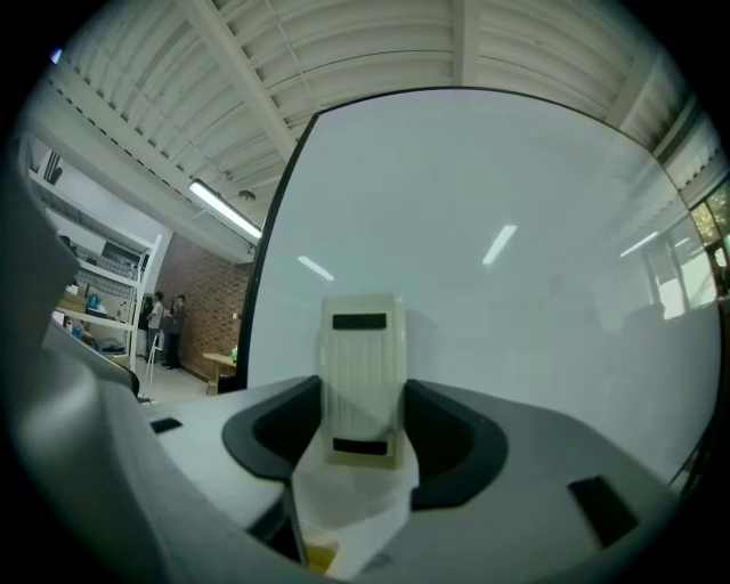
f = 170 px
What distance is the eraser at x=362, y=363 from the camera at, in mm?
98 mm, roughly.
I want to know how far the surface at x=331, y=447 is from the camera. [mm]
89 mm, roughly.
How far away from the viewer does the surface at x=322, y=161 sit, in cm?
About 22.4 cm from the camera.
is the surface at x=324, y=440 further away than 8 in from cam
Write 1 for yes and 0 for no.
0
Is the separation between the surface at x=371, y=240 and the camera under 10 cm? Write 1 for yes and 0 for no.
0
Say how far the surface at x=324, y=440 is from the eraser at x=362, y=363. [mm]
My estimate is 62 mm.
